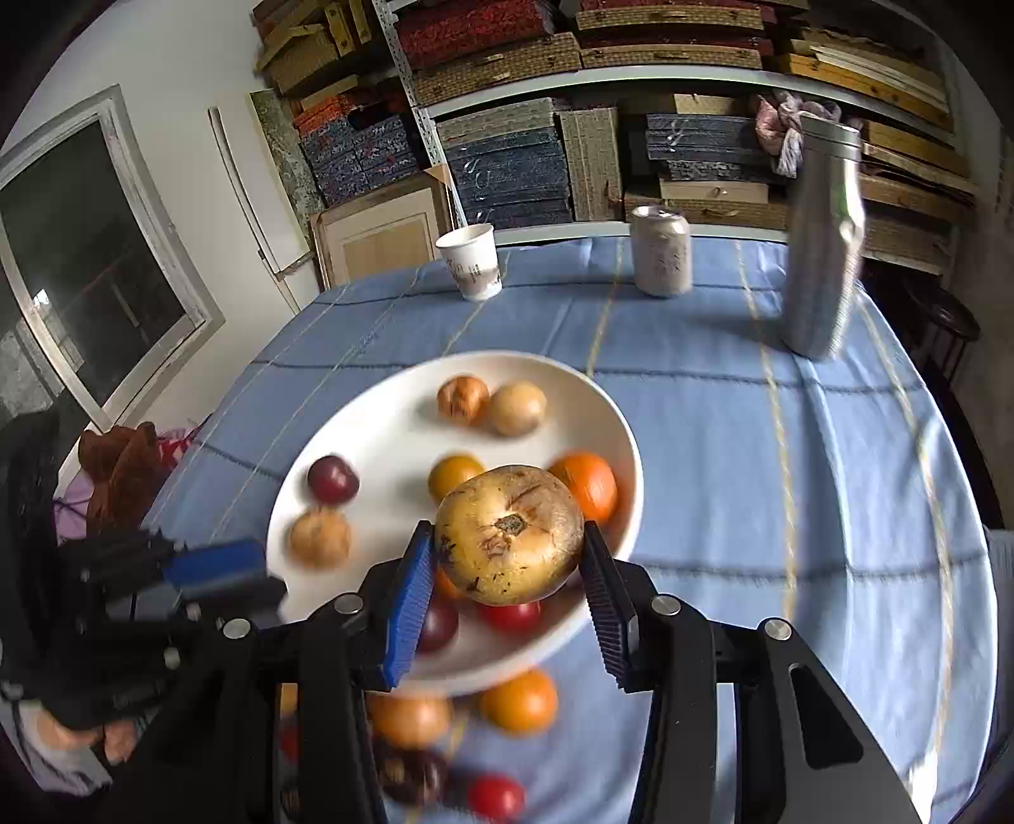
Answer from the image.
If a scanner read this picture from top to bottom, which of the silver bottle located at (818,273) or the large yellow-brown fruit located at (512,525) would get scanned last?
the large yellow-brown fruit
To correct an aim that landed on the silver bottle located at (818,273) when the large yellow-brown fruit located at (512,525) was the target, which way in the image should it move, right or left?
left
In the camera's view, which way would the silver bottle located at (818,273) need to slide to line up with the large yellow-brown fruit located at (512,525): right or left?
left
Would it be correct to say the silver bottle located at (818,273) sits farther from the lens than the large yellow-brown fruit located at (512,525)?
yes
Reading the image from its top edge downward, does the large yellow-brown fruit located at (512,525) come after the silver bottle located at (818,273)?
yes
With view-space z negative in front of the camera, would the silver bottle located at (818,273) or the large yellow-brown fruit located at (512,525) have a z of greater magnitude? Answer the silver bottle located at (818,273) or the large yellow-brown fruit located at (512,525).
the silver bottle
